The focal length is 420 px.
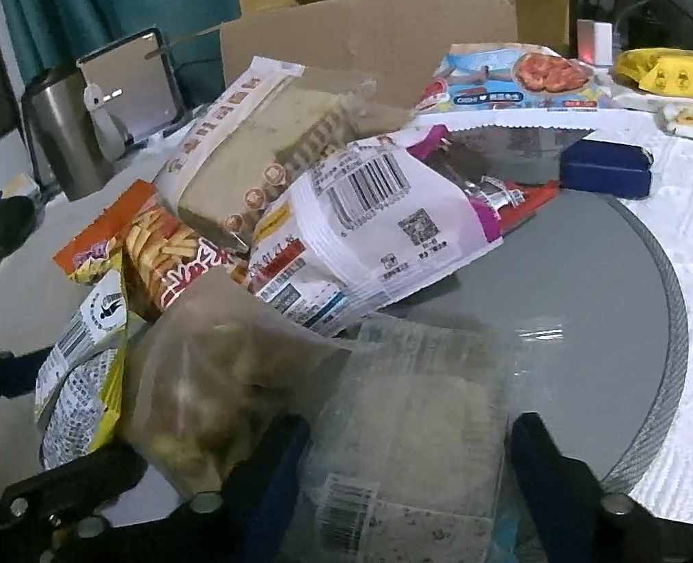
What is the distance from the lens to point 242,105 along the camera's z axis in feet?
0.785

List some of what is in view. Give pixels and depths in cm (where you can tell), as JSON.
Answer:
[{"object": "yellow bag", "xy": [677, 70], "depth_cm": 26.4}, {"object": "steel mug", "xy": [64, 128]}, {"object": "white-and-purple bag", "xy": [360, 233], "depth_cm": 13.7}, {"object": "tablet", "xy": [132, 85], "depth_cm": 48.5}, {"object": "grey glass turntable", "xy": [587, 301]}, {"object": "open cardboard box", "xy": [367, 42], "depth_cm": 30.3}]

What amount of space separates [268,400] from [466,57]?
18.5 cm

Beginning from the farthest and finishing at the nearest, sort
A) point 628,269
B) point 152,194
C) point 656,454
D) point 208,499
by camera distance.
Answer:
1. point 152,194
2. point 628,269
3. point 656,454
4. point 208,499

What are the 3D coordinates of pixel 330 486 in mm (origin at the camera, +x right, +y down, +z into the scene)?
(-5, 51, 97)

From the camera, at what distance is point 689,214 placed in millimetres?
180

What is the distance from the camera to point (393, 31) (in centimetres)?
29.5

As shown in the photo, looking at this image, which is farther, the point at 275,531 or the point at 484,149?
the point at 484,149

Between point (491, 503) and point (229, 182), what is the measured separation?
0.190 metres

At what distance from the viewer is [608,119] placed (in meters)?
0.146

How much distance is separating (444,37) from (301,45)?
119 millimetres

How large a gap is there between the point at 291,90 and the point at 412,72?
124 mm

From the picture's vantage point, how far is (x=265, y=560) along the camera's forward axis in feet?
0.227

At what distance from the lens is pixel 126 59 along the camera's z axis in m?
0.475

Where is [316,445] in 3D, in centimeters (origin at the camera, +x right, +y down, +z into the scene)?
(-0.9, 4.3, 10.4)

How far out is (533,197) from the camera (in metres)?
0.174

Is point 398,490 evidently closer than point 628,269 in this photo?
Yes

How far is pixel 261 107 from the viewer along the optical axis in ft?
0.769
